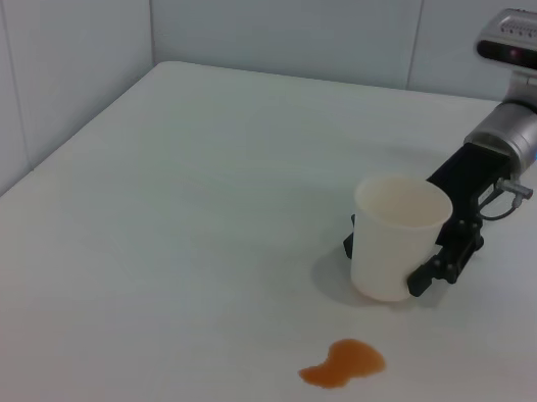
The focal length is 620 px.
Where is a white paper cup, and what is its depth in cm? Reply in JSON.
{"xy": [402, 211], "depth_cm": 49.1}
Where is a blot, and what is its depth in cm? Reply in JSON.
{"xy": [352, 357], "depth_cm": 44.1}
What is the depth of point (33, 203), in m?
0.59
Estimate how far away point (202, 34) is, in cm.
87.7
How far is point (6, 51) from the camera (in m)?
0.56
